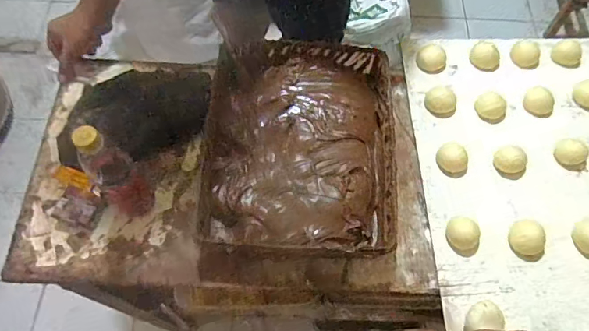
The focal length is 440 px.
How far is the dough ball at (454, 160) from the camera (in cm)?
70.5
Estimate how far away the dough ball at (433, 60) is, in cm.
79.8
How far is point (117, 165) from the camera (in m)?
0.565
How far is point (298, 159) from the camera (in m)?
0.659
